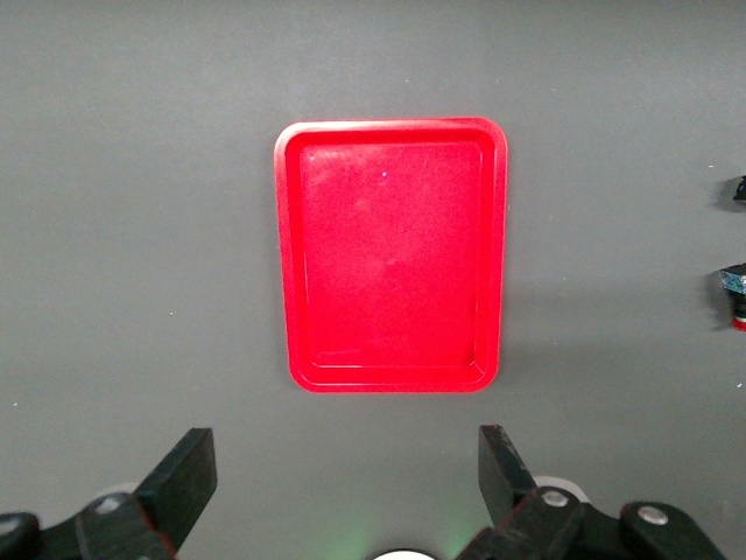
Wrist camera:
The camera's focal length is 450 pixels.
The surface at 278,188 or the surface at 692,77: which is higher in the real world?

surface at 278,188

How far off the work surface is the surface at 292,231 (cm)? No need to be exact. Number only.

2

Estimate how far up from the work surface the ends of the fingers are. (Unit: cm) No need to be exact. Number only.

41

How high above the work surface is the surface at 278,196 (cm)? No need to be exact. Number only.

2

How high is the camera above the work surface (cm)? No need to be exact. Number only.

56

